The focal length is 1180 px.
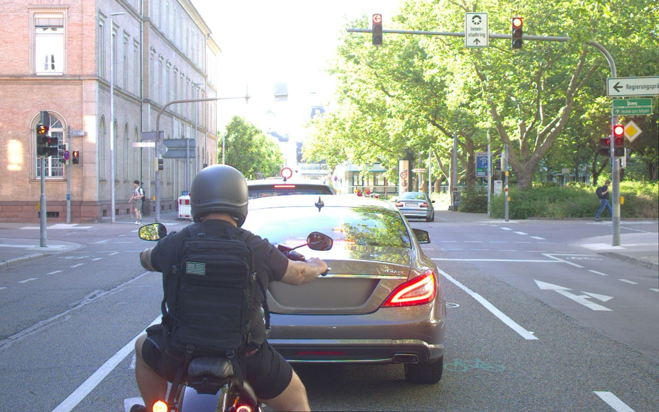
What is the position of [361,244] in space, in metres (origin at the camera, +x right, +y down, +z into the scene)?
(0.25, 0.31, 8.54)

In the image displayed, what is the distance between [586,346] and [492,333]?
1.17m

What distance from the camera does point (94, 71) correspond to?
48.3 metres

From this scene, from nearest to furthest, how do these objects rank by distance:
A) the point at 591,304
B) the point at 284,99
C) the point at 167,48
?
the point at 591,304
the point at 284,99
the point at 167,48

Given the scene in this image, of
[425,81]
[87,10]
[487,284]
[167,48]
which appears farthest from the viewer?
[425,81]

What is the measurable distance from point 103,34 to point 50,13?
2374 mm

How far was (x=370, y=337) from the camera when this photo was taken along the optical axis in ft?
25.7

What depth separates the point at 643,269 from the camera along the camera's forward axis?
23.3 m

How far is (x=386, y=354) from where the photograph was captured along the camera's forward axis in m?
7.83

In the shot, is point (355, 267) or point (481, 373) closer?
point (355, 267)

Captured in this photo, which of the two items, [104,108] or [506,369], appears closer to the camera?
[506,369]

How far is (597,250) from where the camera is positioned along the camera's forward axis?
2942cm

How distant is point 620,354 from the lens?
1096 centimetres

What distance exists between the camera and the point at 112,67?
50.7 meters

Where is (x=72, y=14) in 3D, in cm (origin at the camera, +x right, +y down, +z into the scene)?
(-1048, -766, 4839)

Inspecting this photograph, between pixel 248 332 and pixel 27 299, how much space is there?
40.0 feet

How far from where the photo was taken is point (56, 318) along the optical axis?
46.1 ft

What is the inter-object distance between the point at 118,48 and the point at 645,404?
45.1 metres

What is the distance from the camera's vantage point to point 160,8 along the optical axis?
6080 cm

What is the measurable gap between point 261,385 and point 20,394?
436 centimetres

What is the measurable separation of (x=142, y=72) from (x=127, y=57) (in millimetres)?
3622

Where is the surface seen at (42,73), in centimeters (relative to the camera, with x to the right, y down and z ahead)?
(-1168, -521, 4827)

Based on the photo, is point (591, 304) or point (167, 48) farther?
point (167, 48)
